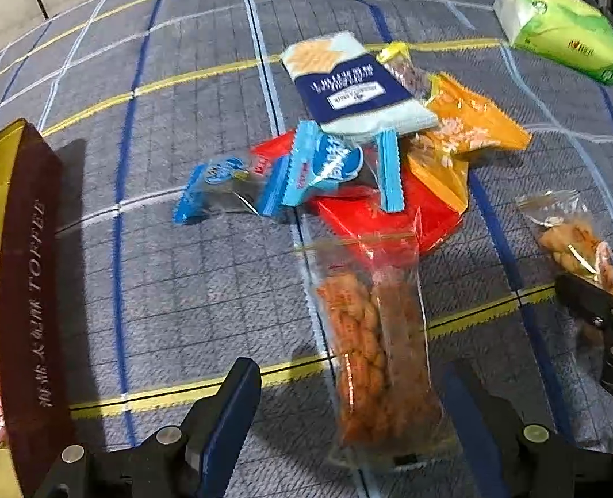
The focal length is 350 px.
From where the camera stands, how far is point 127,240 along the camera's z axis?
18.3 centimetres

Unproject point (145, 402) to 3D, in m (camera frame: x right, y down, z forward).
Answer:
(-0.079, 0.071, 0.145)

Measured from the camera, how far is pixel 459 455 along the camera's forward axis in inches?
5.14

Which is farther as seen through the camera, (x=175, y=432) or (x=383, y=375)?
(x=383, y=375)

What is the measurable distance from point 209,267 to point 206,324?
0.029m

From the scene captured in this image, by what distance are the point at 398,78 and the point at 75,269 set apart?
0.226 metres

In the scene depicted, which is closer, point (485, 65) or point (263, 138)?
point (263, 138)

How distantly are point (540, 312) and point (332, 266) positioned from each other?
0.114m

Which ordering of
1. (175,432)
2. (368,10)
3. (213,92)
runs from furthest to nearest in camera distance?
1. (368,10)
2. (213,92)
3. (175,432)

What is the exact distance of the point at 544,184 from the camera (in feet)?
0.621

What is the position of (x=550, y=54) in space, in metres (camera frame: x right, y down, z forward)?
(0.228, -0.199, 0.247)

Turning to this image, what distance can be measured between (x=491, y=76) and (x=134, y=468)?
1.061ft

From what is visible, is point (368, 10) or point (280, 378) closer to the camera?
point (280, 378)

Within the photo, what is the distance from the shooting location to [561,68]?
240mm

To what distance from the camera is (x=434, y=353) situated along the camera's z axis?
6.00 inches

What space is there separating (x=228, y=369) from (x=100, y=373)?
72 millimetres

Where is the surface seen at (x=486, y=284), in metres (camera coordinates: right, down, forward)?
(0.092, 0.018, 0.165)

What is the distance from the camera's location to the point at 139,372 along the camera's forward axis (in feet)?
0.499

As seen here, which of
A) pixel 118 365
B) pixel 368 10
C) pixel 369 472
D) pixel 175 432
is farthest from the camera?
pixel 368 10

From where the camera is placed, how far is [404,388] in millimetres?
128

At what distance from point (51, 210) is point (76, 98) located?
12.8cm

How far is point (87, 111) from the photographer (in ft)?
0.776

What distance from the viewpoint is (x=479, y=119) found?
17.7 centimetres
